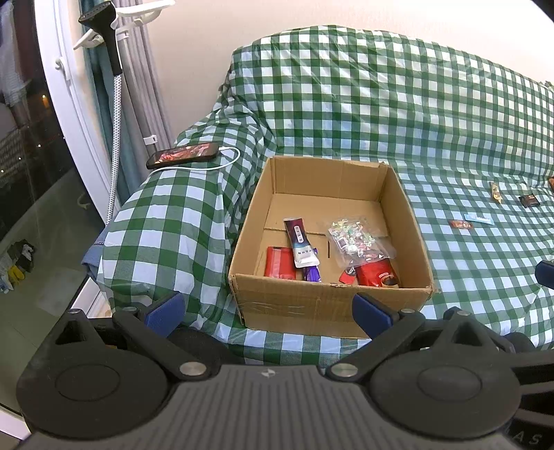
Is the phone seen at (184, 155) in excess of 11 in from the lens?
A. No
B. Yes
B
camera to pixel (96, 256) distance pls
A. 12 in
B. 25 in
A
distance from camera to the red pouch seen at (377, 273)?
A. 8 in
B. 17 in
B
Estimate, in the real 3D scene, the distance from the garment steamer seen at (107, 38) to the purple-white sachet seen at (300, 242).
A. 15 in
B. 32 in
B
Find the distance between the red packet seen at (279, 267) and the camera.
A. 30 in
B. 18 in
B
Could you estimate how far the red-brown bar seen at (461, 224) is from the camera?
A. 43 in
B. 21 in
B
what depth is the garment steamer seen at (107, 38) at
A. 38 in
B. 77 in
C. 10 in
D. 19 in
D
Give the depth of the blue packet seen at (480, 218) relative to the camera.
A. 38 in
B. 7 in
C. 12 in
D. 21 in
D
